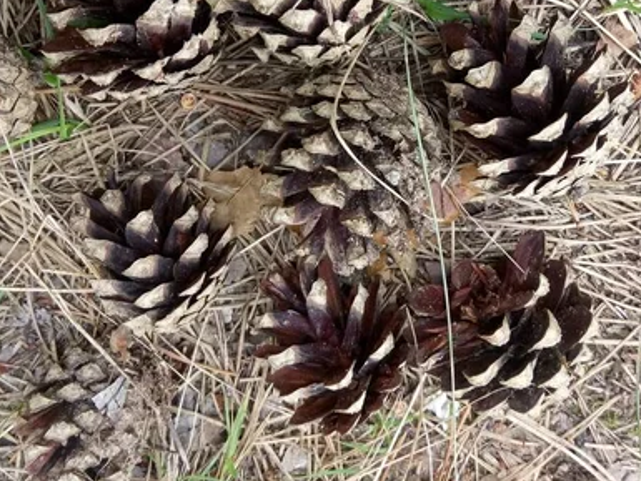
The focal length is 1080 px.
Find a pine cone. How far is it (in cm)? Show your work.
Location: (530, 99)
Opposite edges: (460, 22), (591, 172)
Size in pixels = √((591 − 460)² + (172 − 22)²) = 199 px
Physical size ≈ 5.6 cm
Distance from the camera = focal length × physical size / size in pixels = 1080 × 5.6 / 199 = 30.4 cm
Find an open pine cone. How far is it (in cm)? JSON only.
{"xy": [125, 7], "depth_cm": 28.5}
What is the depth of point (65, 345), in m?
0.336
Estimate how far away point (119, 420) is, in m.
0.326
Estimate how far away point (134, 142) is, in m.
0.330
